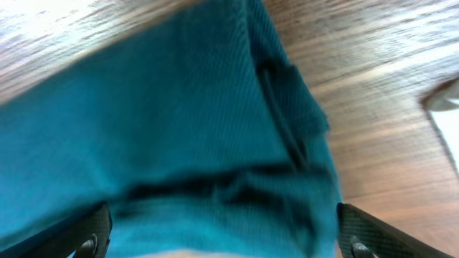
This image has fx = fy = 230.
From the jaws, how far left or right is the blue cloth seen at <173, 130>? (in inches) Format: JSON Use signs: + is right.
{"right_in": -0.9}
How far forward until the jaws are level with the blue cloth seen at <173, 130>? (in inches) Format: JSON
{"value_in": 0.6}
